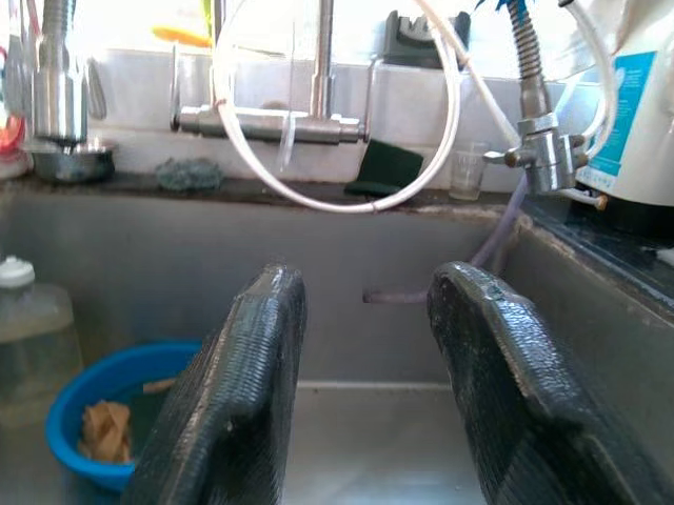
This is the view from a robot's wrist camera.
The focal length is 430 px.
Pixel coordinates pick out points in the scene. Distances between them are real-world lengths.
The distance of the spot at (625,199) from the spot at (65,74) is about 42 cm.
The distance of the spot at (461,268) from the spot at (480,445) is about 3 cm.
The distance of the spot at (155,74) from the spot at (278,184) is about 17 cm.
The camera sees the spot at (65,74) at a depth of 21 cm.
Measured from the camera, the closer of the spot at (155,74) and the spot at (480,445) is the spot at (480,445).
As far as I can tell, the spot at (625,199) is 37 cm from the camera.
